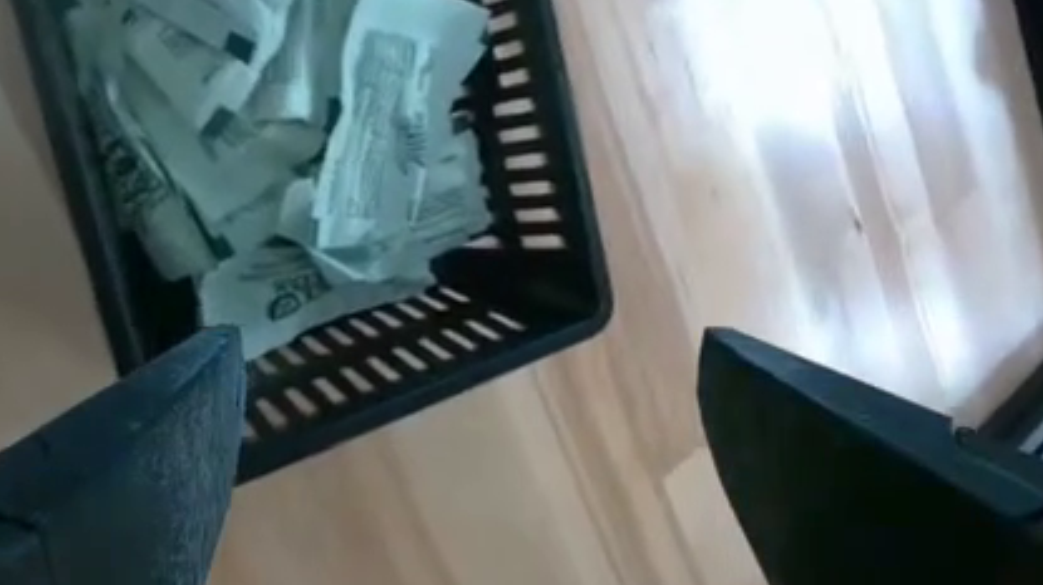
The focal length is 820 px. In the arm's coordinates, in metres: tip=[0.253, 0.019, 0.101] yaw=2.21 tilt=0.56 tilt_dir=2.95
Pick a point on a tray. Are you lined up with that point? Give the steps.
Tray: at (531, 242)
Going straight down, the gripper lands at: (285, 297)
Error right in the image ≈ 0.060 m
Error up in the image ≈ 0.012 m
Image right, in the arm's axes = (cos(yaw), sin(yaw)) = (cos(2.21), sin(2.21)) = (-0.597, 0.803)
Image up, in the arm's axes = (-sin(yaw), cos(yaw)) = (-0.803, -0.597)
Move = error right × image right + error up × image up = 0.060 × (-0.597, 0.803) + 0.012 × (-0.803, -0.597) = (-0.045, 0.041) m
Goal = tip + move = (0.253, 0.019) + (-0.045, 0.041) = (0.208, 0.060) m
Distance to move = √((-0.045)² + 0.041²) = 0.061 m
Lined up (within 0.02 m)? 0.061 ≥ 0.02, so no
